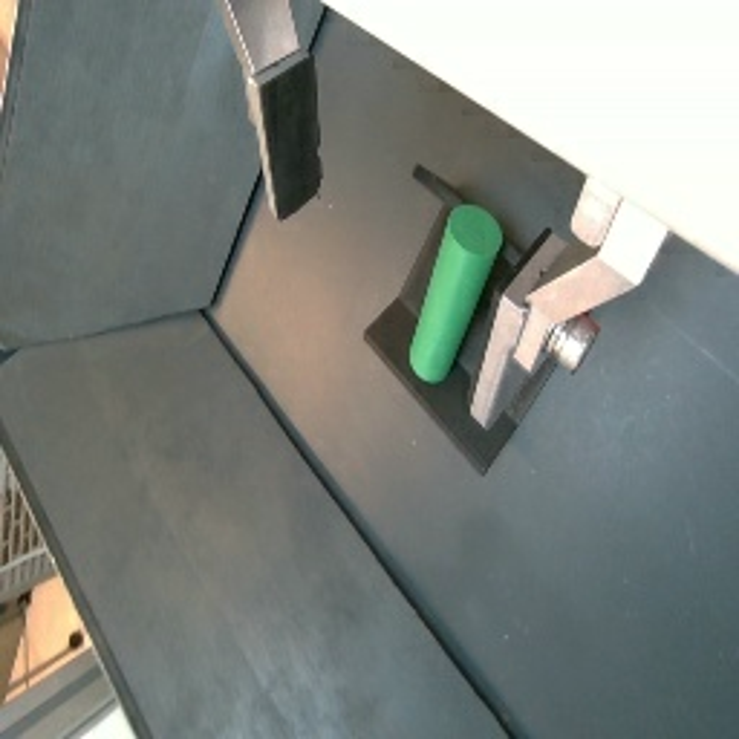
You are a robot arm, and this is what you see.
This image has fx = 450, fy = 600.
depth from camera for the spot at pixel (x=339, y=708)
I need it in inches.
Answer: Around 14 inches
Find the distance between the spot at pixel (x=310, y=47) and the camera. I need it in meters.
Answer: Around 0.40 meters
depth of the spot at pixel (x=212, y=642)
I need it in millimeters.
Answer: Around 368 millimeters
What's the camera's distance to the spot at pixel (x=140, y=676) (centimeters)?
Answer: Around 36 centimeters
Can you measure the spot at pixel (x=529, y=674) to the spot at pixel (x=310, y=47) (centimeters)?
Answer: Around 43 centimeters
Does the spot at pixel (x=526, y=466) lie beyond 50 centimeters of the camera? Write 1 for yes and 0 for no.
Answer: 0
